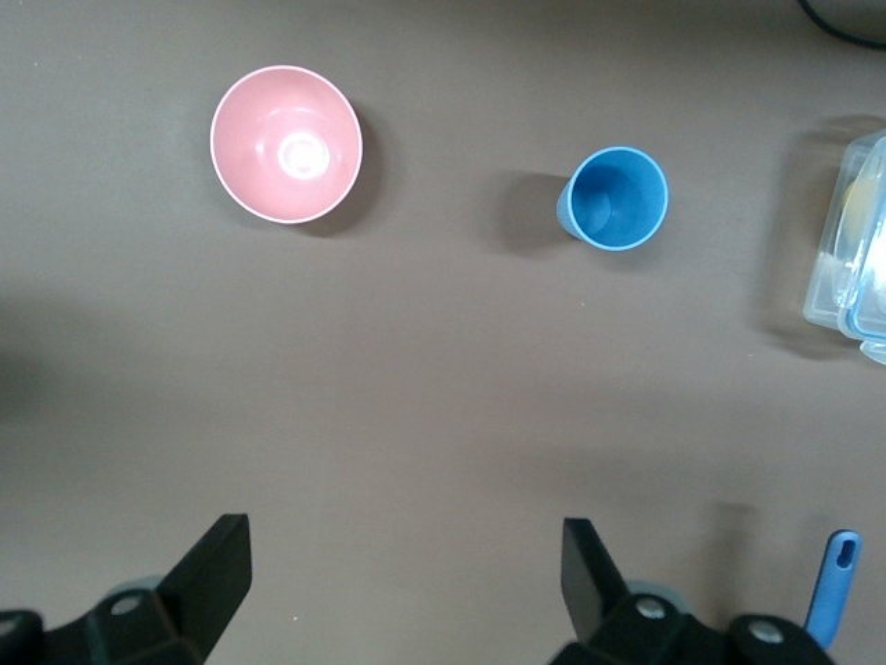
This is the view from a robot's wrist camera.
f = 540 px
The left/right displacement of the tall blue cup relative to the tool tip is 7 inches right.
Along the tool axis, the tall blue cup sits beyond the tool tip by 15 inches.
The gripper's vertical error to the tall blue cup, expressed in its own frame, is 6 inches up.
